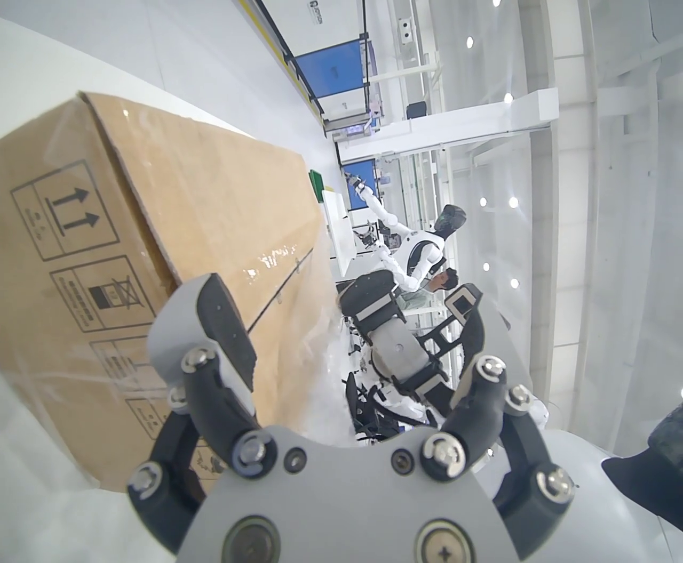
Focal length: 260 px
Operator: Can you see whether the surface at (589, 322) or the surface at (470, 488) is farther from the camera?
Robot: My answer is the surface at (589, 322).
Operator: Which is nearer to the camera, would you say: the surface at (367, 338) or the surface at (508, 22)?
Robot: Going with the surface at (367, 338).
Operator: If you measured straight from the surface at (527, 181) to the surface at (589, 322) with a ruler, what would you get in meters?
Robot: My estimate is 2.77 m.
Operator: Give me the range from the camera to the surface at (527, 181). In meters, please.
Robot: Somewhere near 4.64 m.
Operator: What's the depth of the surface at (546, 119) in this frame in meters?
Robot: I'd estimate 3.72 m.
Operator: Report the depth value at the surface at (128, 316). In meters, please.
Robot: It's 0.11 m away.
